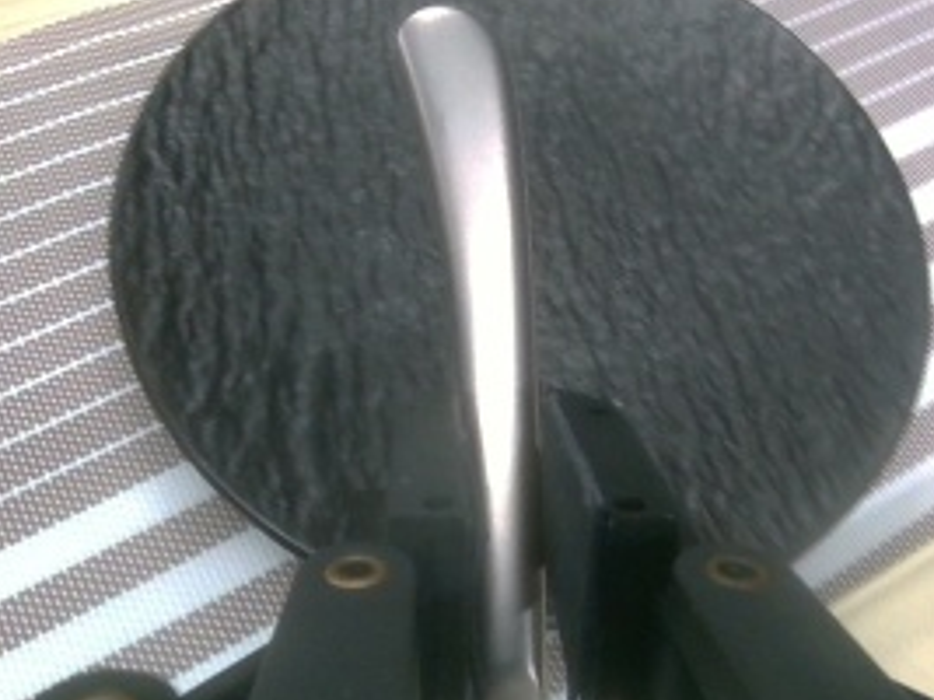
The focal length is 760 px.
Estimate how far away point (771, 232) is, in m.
0.205
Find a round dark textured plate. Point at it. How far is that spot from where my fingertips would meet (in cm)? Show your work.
Where the fingertips would meet: at (495, 456), depth ≈ 11.4 cm
Round dark textured plate: at (732, 306), depth ≈ 19.8 cm
Forward = object depth - fingertip depth = 19.8 - 11.4 = 8.4 cm
Right of the fingertips ≈ 6.9 cm
Down from the fingertips ≈ -3.4 cm
Total distance = sqrt(forward^2 + right^2 + down^2) = sqrt(8.4^2 + 6.9^2 + (-3.4)^2) = 11.4 cm
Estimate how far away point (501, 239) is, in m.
0.101
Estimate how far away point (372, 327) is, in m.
0.191
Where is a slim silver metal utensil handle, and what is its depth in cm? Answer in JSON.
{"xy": [460, 82], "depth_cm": 11.1}
